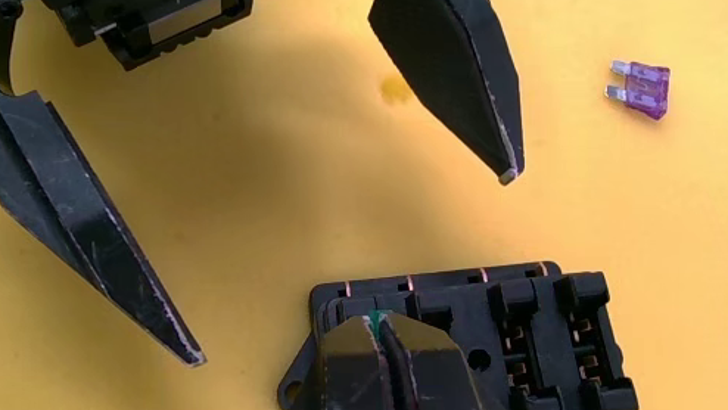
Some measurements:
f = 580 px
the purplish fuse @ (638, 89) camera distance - 17.2 centimetres
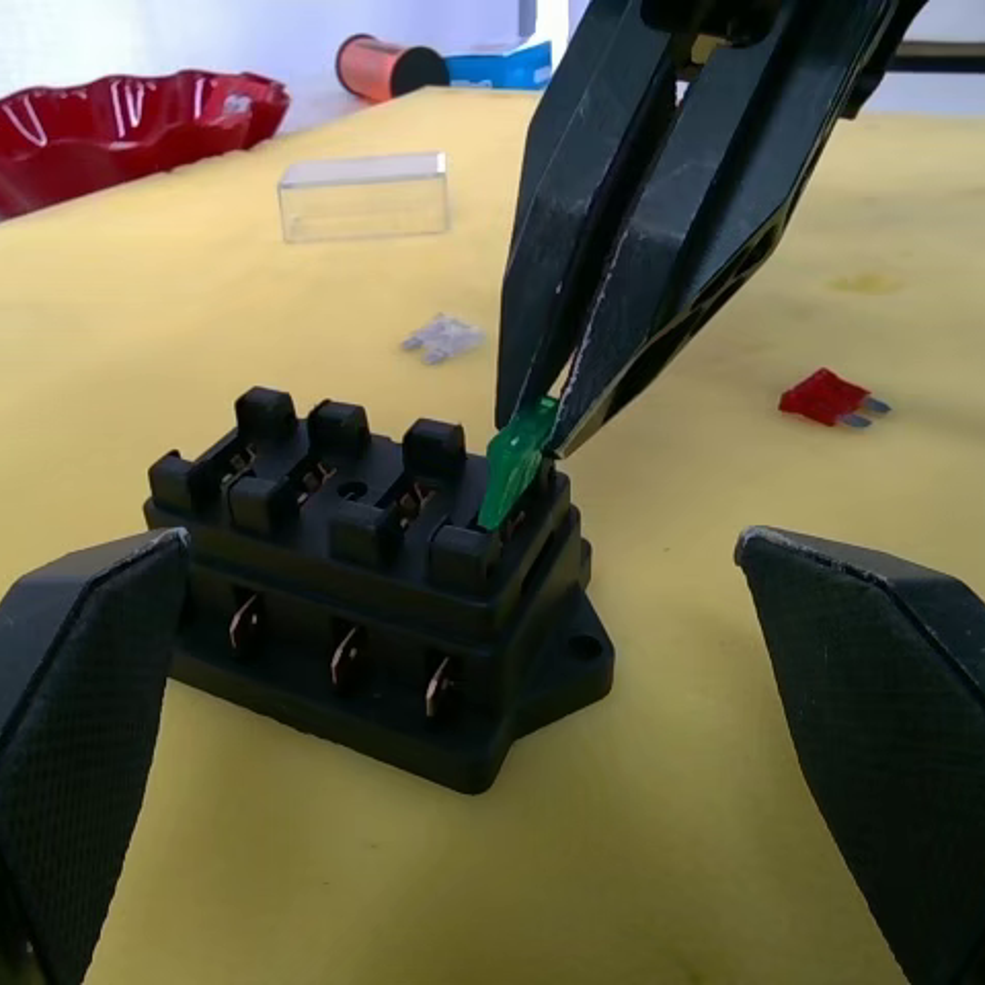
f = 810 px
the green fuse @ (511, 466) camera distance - 11.3 centimetres
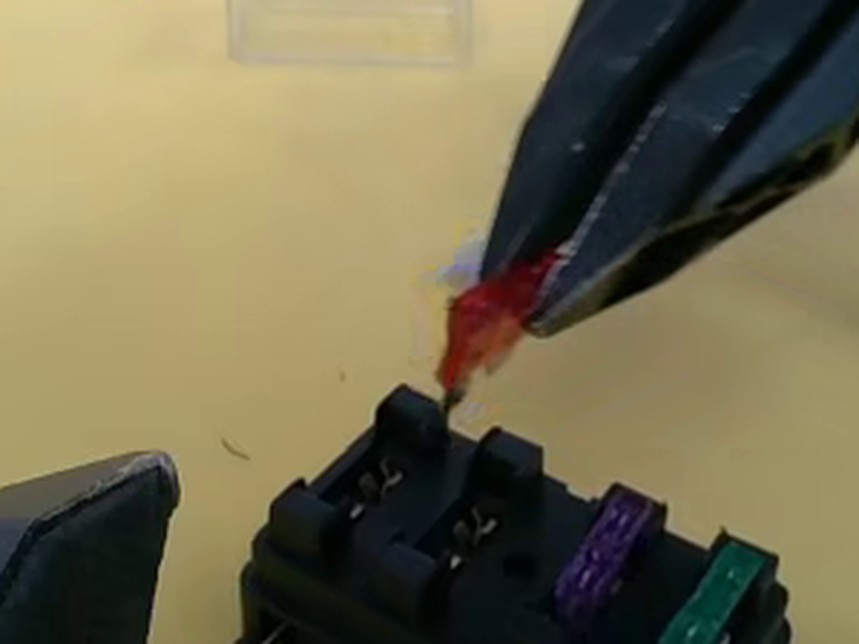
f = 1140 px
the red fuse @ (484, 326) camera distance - 13.7 centimetres
